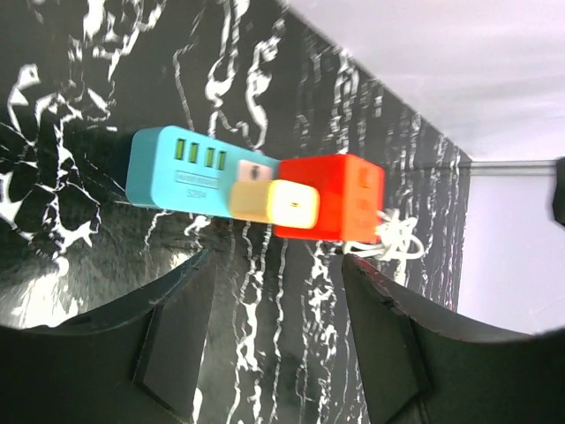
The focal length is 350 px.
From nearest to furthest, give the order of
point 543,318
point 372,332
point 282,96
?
point 372,332 → point 282,96 → point 543,318

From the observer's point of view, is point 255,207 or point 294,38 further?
point 294,38

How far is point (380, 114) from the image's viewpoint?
45.7cm

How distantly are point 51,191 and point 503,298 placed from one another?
3.029ft

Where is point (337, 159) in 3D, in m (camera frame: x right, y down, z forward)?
(0.036, -0.038, 0.232)

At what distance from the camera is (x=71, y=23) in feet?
0.60

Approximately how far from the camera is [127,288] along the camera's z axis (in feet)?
0.71

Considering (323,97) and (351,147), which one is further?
(351,147)

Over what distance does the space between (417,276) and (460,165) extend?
312mm

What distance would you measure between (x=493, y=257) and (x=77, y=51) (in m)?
0.91

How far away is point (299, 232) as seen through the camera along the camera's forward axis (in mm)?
243

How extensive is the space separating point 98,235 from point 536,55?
42.3 cm

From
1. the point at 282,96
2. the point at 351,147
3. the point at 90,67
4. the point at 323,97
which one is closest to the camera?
the point at 90,67

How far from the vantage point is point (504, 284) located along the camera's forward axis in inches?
31.83

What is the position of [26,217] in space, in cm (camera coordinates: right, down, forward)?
(-13.1, 0.1, 17.3)

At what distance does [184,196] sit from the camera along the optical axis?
0.21 metres

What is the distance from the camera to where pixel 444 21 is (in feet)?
1.00

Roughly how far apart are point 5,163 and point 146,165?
6.4 cm

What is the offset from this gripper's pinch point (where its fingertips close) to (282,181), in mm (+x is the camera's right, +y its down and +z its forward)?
(1, -40, 59)

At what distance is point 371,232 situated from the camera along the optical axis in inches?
10.13

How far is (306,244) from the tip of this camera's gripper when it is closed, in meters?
0.21

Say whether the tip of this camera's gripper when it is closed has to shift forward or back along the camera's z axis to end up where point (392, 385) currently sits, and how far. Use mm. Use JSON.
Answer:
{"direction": "back", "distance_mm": 62}

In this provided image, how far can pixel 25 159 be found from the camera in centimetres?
17.1

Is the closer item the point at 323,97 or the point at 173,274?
the point at 173,274

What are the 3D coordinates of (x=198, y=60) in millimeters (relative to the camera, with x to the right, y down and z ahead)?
(-60, -109, 241)

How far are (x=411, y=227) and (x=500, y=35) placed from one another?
0.30 metres

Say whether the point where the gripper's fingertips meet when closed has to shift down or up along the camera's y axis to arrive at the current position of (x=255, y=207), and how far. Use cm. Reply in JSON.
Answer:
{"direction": "up", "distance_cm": 2.4}
